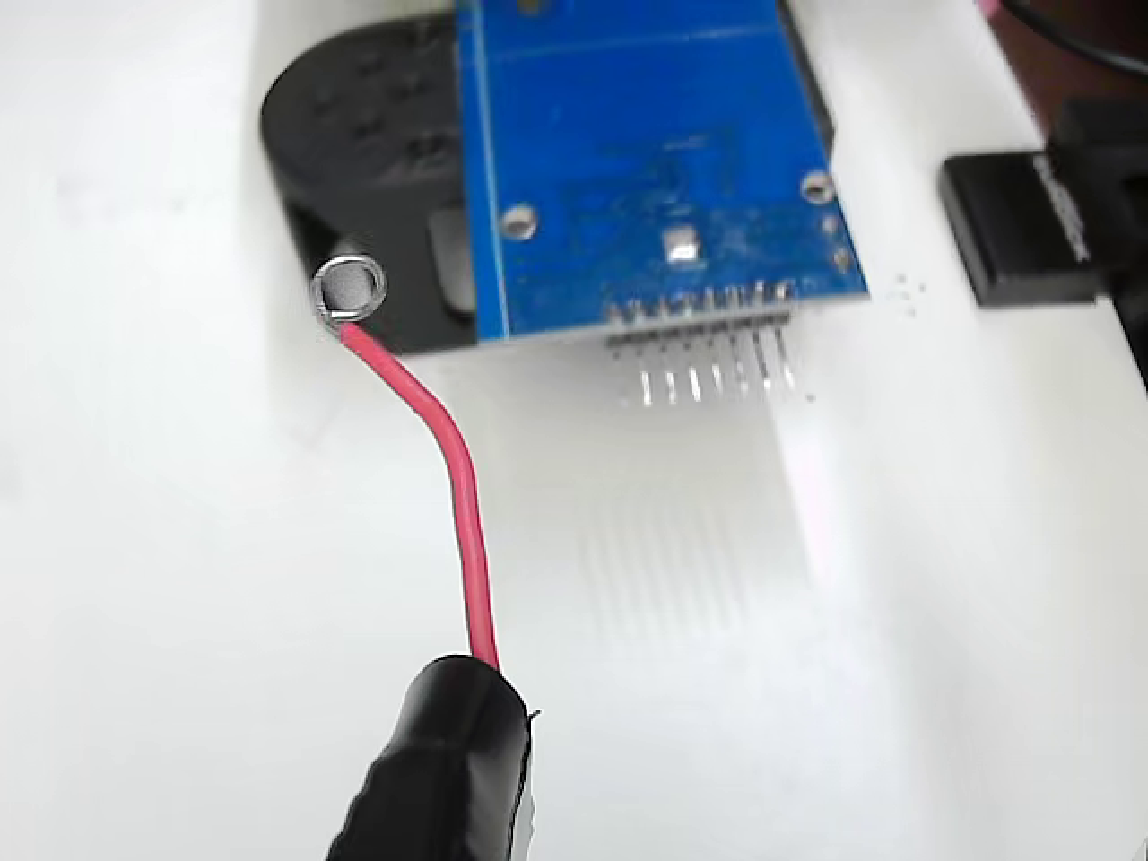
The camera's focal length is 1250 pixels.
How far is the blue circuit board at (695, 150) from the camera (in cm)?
31.4
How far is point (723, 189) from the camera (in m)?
0.293
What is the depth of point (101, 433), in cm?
35.6
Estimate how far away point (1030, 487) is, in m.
0.334
